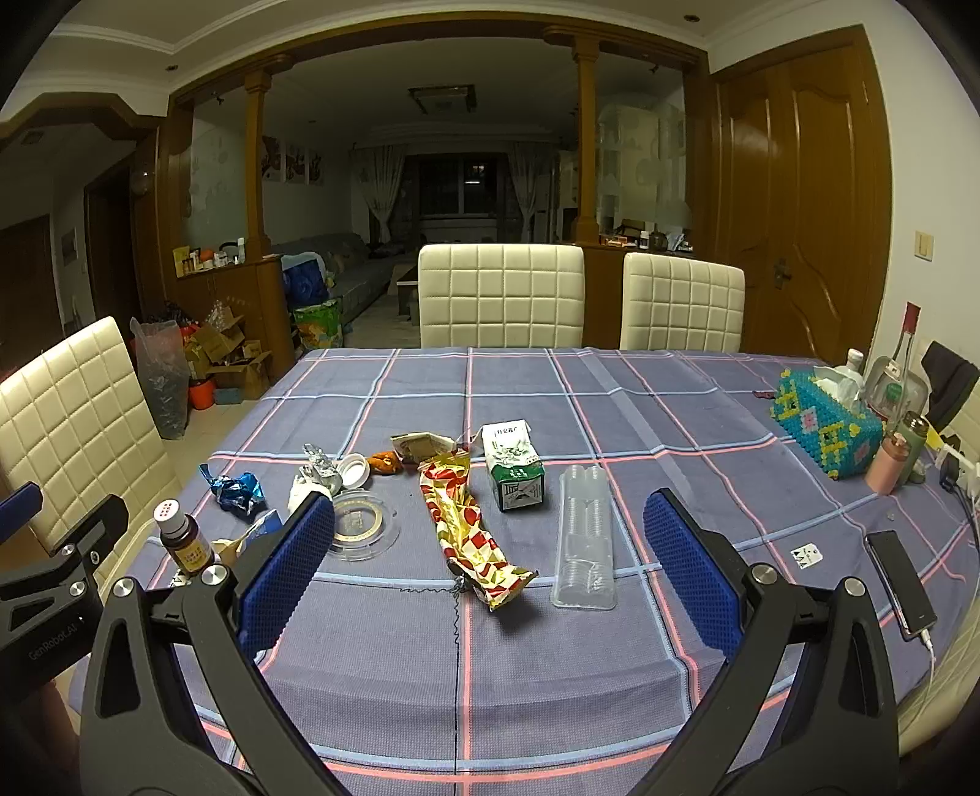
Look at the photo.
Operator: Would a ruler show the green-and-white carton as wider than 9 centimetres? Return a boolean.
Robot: False
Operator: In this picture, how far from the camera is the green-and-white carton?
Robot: 37.0 centimetres
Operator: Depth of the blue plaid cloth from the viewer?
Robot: 19.3 centimetres
